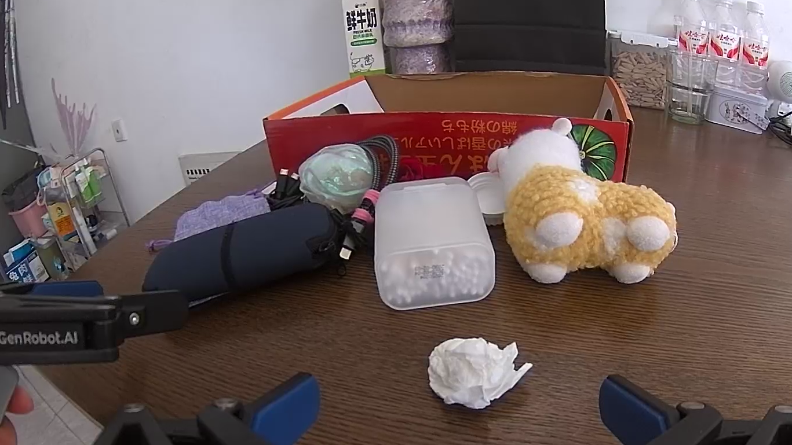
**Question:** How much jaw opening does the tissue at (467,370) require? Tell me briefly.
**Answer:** Maybe 3.0 cm.

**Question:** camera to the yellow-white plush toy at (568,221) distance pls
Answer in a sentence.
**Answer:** The depth is 21.9 cm.

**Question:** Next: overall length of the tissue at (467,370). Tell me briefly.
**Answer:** Probably 4.3 cm.

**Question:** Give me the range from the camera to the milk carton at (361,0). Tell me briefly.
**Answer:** 67.0 cm from the camera.

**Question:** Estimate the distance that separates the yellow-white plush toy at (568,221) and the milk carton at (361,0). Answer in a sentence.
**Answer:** It comes to 70.5 cm.

